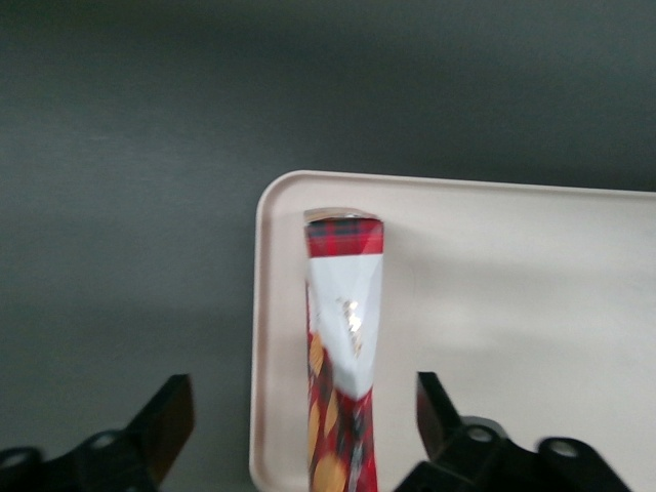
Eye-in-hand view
How far does the spot at <404, 178> sit from the spot at <124, 155>? [inches] No need to be exact.
around 8 in

The spot at <417, 327> is how far from the camera? [inches] No need to be exact.
around 13 in

What's the depth to the spot at <404, 178>? [inches] No need to be exact.
around 12 in

Let me know the depth of the spot at <558, 194>. [inches] No need to be exact.
around 12 in

Let me know the depth of the spot at <499, 139>. [inches] No need to be exact.
around 12 in

Need depth of the spot at <238, 30> from the camera. [inches] No need to be exact.
around 12 in

Estimate how far from the lens the spot at <218, 205> is. [inches] No need to be exact.
around 12 in

What's the depth of the spot at <124, 155> in this frame? [inches] No need to be exact.
around 12 in

